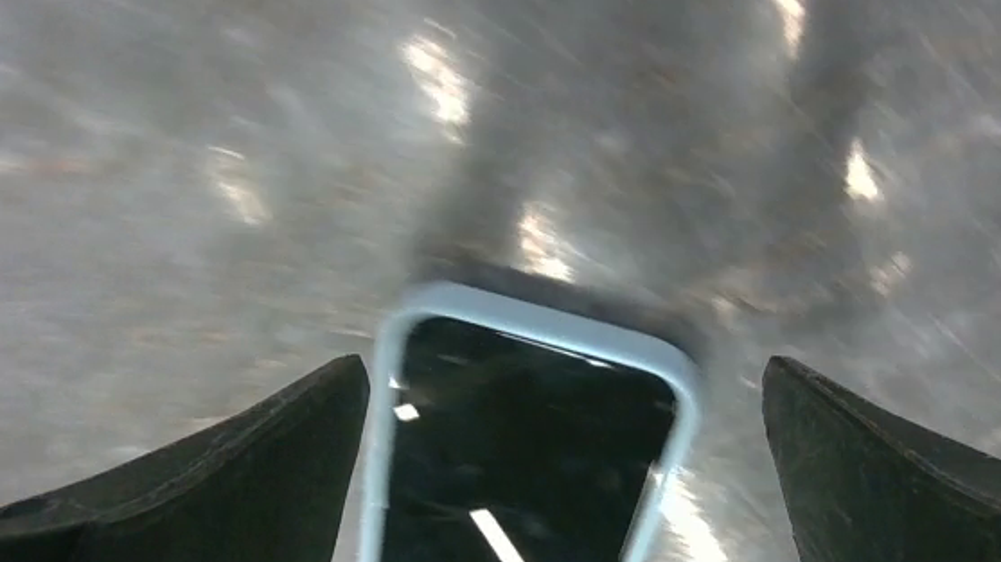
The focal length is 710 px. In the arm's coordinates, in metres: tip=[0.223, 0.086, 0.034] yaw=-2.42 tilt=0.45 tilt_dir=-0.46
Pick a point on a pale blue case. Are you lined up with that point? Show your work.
Pale blue case: at (565, 331)
Spot straight below the gripper: (577, 329)
Error right in the image ~ -0.003 m
Error up in the image ~ -0.001 m
Image right, in the arm's axes = (cos(yaw), sin(yaw)) = (cos(-2.42), sin(-2.42)) = (-0.751, -0.661)
Image up, in the arm's axes = (-sin(yaw), cos(yaw)) = (0.661, -0.751)
Move = error right * image right + error up * image up = -0.003 * (-0.751, -0.661) + (-0.001) * (0.661, -0.751) = (0.002, 0.003) m
Target = tip + move = (0.223, 0.086) + (0.002, 0.003) = (0.225, 0.089) m
Length of the move = sqrt(0.002**2 + 0.003**2) = 0.004 m
Lined up (within 0.02 m)? 0.004 < 0.02, so yes
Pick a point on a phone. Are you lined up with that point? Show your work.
Phone: at (532, 426)
Spot straight below the gripper: (577, 329)
Error right in the image ~ -0.012 m
Error up in the image ~ -0.028 m
Image right, in the arm's axes = (cos(yaw), sin(yaw)) = (cos(-2.42), sin(-2.42)) = (-0.751, -0.661)
Image up, in the arm's axes = (-sin(yaw), cos(yaw)) = (0.661, -0.751)
Move = error right * image right + error up * image up = -0.012 * (-0.751, -0.661) + (-0.028) * (0.661, -0.751) = (-0.009, 0.029) m
Target = tip + move = (0.223, 0.086) + (-0.009, 0.029) = (0.214, 0.115) m
Length of the move = sqrt((-0.009)**2 + 0.029**2) = 0.030 m
Lined up (within 0.02 m)? 0.030 >= 0.02, so no
